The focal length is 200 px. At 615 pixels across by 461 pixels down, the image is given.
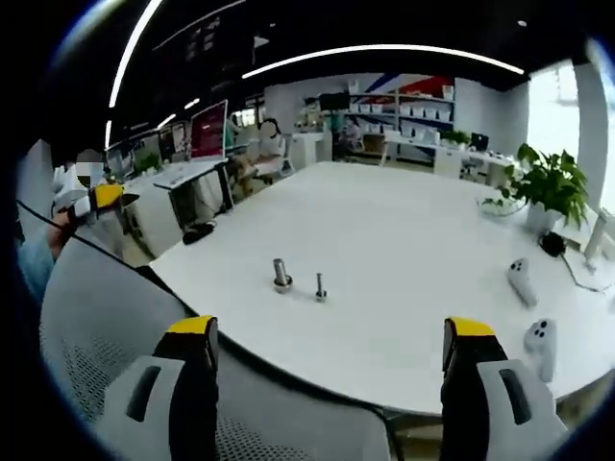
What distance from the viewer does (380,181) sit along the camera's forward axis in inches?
36.36

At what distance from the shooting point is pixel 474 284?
331 mm

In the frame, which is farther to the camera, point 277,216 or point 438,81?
point 438,81

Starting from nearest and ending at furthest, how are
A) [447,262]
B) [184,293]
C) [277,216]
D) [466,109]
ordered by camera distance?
1. [184,293]
2. [447,262]
3. [277,216]
4. [466,109]

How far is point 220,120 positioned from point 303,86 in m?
5.80

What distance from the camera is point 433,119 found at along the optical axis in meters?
4.25

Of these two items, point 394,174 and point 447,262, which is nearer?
point 447,262

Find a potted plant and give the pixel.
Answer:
(550, 187)

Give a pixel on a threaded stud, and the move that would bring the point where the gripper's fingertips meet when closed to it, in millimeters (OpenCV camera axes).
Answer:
(281, 274), offset (-89, 24, 241)

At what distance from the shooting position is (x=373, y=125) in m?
5.22

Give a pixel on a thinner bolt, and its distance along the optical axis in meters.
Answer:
(320, 286), 0.344 meters

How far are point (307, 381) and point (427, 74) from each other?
6593 millimetres

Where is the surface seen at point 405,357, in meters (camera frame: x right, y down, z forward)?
(0.119, 0.183, 0.236)

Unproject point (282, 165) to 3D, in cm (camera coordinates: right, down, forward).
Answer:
(-57.1, -92.7, 272.0)

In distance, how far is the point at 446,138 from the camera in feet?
8.96

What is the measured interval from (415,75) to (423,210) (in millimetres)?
5960

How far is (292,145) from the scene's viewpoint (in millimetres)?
3816

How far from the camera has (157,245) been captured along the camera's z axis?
1773mm

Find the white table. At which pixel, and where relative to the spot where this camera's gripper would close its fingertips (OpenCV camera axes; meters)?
(403,240), offset (0.195, -0.032, 0.368)

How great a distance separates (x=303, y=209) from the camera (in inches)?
27.00

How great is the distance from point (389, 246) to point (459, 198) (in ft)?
1.77
